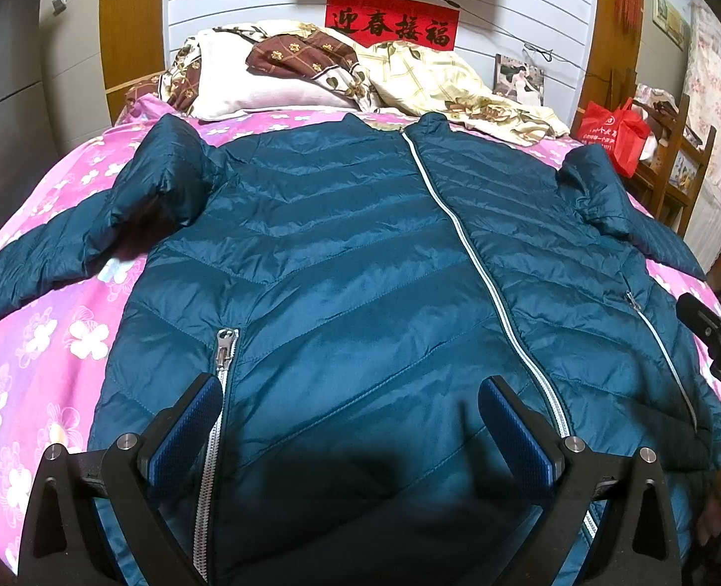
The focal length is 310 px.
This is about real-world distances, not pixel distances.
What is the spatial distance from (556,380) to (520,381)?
0.028 m

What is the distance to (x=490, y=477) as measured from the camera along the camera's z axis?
0.110m

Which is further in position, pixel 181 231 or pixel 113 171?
pixel 113 171

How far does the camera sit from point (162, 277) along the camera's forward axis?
18.4 centimetres

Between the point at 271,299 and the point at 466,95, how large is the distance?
3.078ft

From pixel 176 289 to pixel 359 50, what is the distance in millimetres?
994

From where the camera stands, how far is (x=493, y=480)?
0.358 feet

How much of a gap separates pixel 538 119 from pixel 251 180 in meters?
0.859

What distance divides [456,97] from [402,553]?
105.4cm

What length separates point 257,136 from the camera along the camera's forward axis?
0.386m

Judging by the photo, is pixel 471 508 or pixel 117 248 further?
pixel 117 248

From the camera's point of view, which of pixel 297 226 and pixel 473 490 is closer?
pixel 473 490

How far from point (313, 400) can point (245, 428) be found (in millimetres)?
36

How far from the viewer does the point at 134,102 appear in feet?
1.920

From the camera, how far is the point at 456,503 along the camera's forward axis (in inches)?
4.06

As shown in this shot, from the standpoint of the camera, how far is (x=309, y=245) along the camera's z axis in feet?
0.726

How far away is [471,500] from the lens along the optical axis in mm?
104

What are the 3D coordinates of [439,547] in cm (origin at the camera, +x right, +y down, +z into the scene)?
(3.3, 10.2, 8.9)

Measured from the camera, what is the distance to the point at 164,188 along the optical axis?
0.192 meters

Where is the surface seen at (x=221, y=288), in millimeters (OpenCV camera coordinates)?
(-92, -3, 189)

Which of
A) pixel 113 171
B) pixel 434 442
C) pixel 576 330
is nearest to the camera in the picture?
pixel 434 442

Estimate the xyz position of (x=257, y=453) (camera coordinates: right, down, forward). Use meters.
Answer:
(-0.047, 0.074, 0.121)

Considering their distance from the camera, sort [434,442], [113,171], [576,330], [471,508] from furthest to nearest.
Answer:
1. [113,171]
2. [576,330]
3. [434,442]
4. [471,508]
